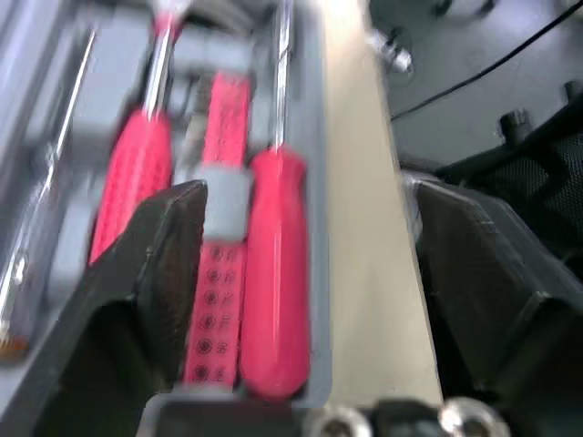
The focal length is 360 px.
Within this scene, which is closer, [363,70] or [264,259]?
[264,259]

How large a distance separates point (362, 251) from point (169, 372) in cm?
10.6

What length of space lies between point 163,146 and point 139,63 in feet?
0.142

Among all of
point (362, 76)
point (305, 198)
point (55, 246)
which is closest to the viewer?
point (55, 246)

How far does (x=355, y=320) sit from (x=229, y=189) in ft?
0.239

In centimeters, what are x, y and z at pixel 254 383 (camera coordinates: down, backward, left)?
(5.2, -11.1, 1.2)

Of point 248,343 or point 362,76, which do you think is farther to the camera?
point 362,76

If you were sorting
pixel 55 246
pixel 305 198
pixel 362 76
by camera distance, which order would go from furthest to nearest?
pixel 362 76
pixel 305 198
pixel 55 246

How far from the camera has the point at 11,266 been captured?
108 millimetres

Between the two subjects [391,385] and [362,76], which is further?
[362,76]

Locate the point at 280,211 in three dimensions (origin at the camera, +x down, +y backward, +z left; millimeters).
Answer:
(-2, -136, 4)

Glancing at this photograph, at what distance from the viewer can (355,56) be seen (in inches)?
8.69

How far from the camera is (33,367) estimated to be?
0.054m

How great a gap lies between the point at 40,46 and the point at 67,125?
4.1 cm

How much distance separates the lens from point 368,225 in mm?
167

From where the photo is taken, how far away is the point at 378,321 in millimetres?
148

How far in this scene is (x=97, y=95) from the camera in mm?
141

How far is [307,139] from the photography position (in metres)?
0.164

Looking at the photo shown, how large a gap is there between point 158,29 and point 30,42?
52mm

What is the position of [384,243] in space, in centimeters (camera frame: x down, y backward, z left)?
(1.2, -16.6, -4.3)

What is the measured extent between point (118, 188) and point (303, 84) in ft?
0.338

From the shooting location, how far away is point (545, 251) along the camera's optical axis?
0.203 ft

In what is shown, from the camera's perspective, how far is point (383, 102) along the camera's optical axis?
21.0 centimetres
